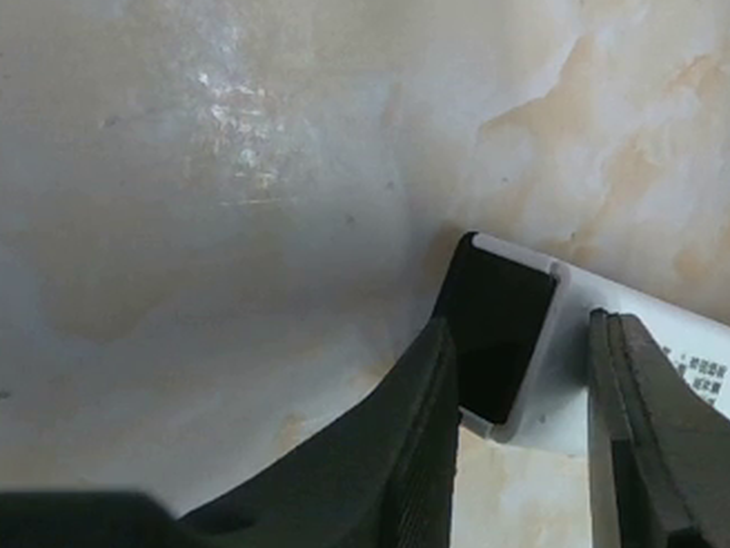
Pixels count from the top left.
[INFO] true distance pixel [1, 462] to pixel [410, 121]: 7.2 centimetres
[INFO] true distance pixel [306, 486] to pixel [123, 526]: 5.3 centimetres
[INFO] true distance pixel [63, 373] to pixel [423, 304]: 5.6 centimetres
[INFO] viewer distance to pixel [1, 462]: 13.0 centimetres
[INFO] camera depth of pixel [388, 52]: 14.3 centimetres
